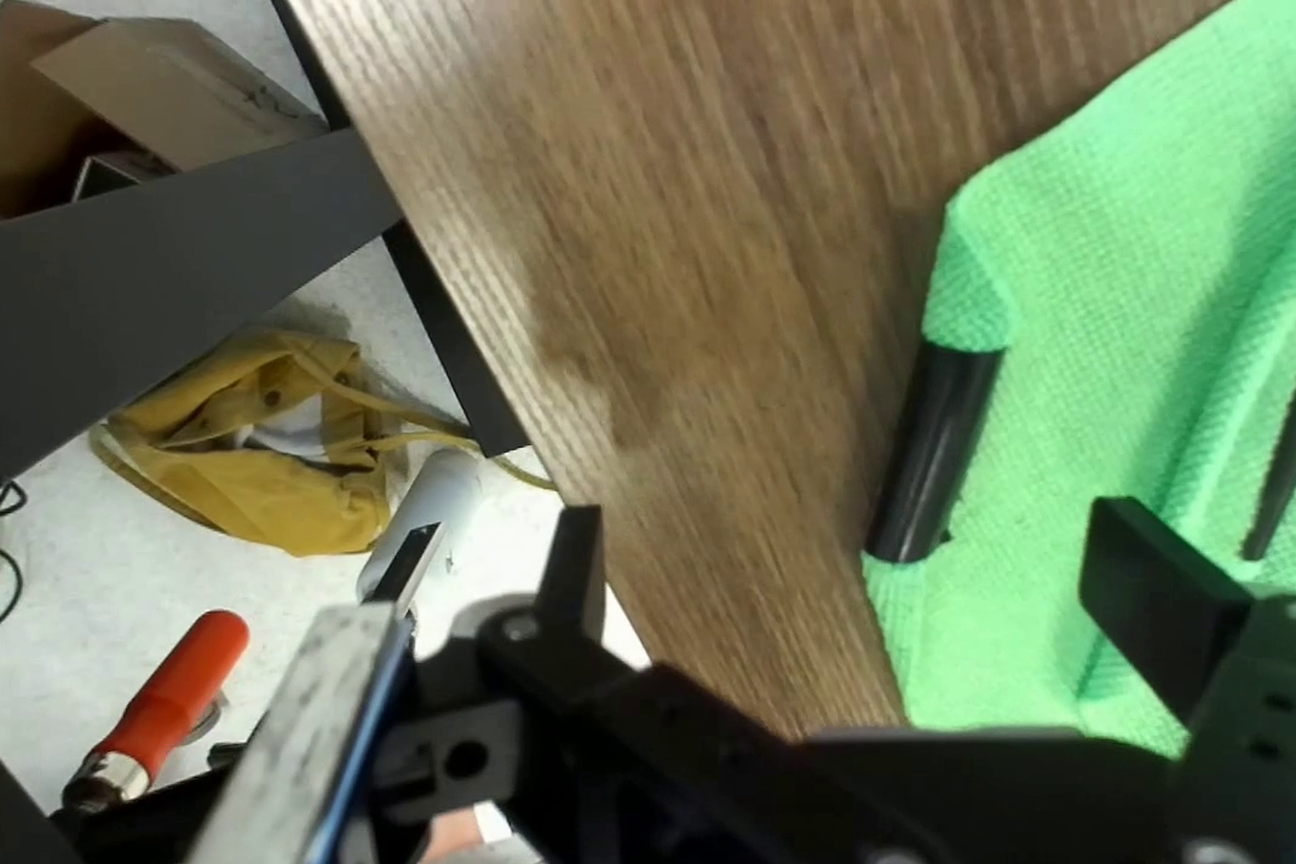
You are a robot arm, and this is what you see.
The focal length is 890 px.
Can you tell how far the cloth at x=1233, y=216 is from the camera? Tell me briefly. Estimated at 17 centimeters.
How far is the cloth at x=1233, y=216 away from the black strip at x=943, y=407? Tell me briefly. Straight line: 7 centimeters.
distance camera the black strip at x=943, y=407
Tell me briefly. About 18 centimeters.
